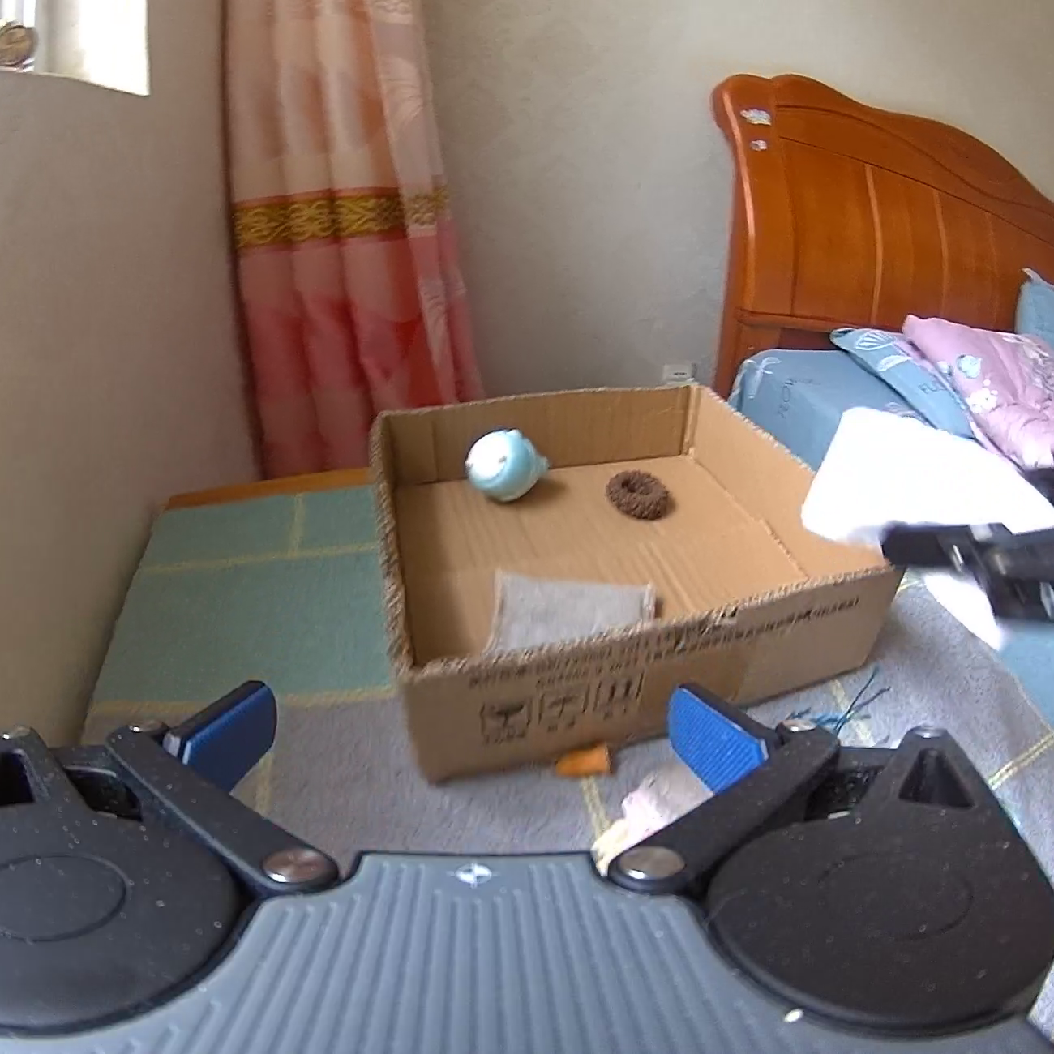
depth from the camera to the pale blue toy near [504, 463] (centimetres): 39.1
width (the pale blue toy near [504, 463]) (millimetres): 48
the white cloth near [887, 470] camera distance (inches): 7.3
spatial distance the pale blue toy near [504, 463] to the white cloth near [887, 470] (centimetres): 24.7
